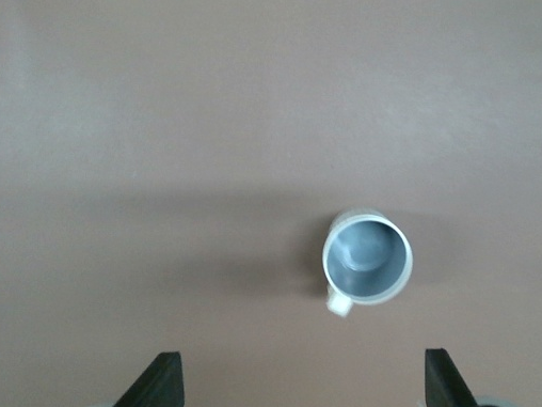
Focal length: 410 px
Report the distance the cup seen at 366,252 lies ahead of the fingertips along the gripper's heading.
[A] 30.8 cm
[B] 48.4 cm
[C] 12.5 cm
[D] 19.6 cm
A
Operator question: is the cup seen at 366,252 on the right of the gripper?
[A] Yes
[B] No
A
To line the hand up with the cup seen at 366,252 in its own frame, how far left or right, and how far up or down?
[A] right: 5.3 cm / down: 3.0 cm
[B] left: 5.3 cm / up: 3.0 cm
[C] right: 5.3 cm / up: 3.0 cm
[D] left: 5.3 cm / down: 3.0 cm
A
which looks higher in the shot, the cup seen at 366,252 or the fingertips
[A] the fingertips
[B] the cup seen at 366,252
B
